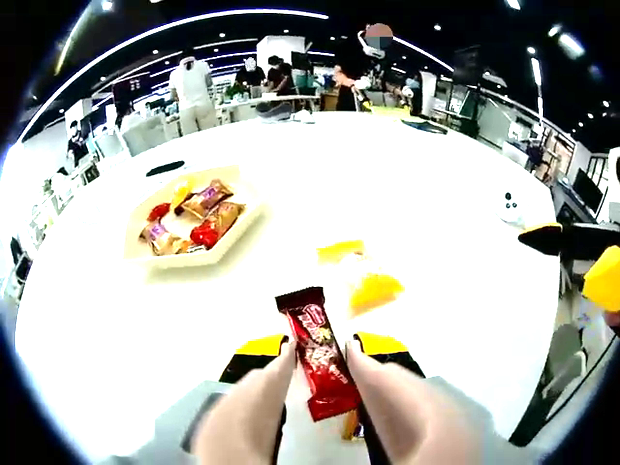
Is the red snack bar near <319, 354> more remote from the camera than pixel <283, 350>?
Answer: yes
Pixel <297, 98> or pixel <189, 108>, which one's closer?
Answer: pixel <189, 108>
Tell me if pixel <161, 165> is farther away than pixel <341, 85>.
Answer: no
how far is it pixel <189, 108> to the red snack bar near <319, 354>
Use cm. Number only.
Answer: 233.5
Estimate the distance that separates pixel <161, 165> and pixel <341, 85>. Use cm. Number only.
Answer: 122.0
